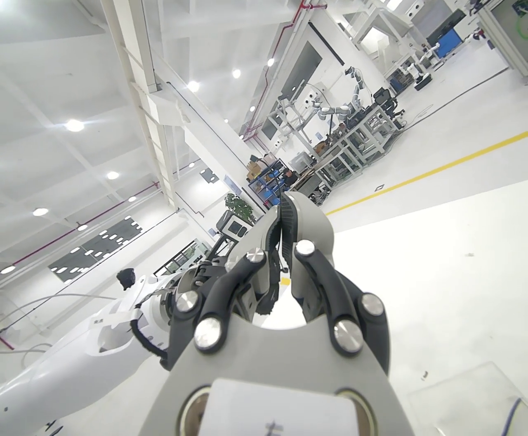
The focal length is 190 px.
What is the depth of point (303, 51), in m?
4.953
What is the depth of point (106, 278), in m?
4.897
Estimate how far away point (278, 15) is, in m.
3.664
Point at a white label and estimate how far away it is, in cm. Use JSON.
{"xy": [239, 408], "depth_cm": 4.6}
